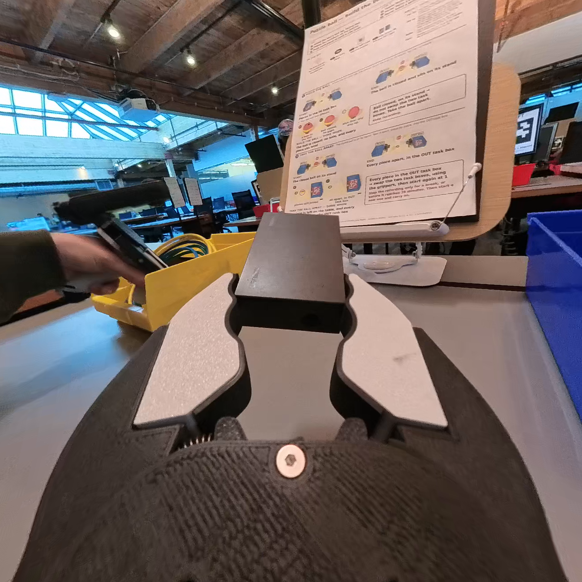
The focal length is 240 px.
depth of the point at (366, 189)	38cm
the grey counter located at (472, 340) distance from lens	26cm
the switch located at (292, 258) distance from lens	14cm
the glossy yellow bin located at (188, 283) camera range	36cm
viewer distance to the point at (399, 374)	7cm
closer to viewer the point at (355, 136) vs the point at (1, 205)	the point at (355, 136)
camera depth of the point at (446, 412)	6cm
the point at (18, 152) camera range	481cm
